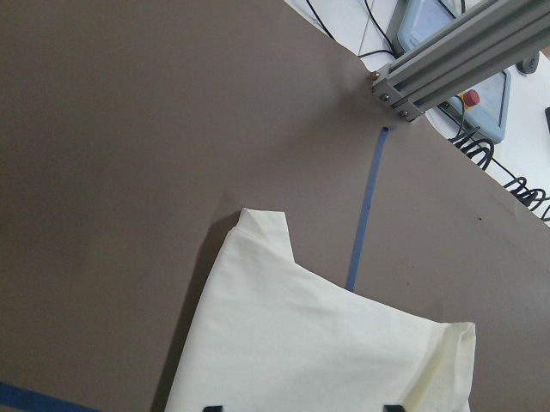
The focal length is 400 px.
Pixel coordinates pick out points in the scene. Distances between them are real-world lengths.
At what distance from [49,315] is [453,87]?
40.3cm

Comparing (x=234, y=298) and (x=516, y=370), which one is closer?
(x=234, y=298)

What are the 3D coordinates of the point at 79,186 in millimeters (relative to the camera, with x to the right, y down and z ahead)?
(-126, -14, 257)

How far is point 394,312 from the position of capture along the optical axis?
38.2 centimetres

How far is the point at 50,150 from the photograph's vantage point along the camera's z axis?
254 millimetres

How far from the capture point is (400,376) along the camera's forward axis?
0.366m

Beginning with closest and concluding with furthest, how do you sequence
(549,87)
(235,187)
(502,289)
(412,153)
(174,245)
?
(174,245) → (235,187) → (412,153) → (502,289) → (549,87)

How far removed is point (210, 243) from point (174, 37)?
173mm

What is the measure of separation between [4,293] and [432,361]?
366 mm

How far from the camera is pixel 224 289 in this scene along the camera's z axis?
0.292 meters

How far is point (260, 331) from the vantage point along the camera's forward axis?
30.0cm

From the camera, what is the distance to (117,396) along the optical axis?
0.779 ft

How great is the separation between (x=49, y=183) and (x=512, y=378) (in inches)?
20.21

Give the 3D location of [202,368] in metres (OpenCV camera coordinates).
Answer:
(-0.049, 0.108, 0.268)

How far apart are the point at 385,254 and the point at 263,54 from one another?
0.744 feet

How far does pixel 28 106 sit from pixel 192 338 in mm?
184

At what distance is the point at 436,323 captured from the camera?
412 millimetres

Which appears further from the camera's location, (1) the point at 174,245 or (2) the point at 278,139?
(2) the point at 278,139

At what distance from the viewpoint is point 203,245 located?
0.293 m

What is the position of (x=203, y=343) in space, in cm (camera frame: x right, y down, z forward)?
(-4.9, 9.3, 27.3)

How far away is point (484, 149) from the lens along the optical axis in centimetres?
62.0

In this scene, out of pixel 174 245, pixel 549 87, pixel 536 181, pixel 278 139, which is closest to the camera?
pixel 174 245

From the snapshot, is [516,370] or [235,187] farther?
[516,370]
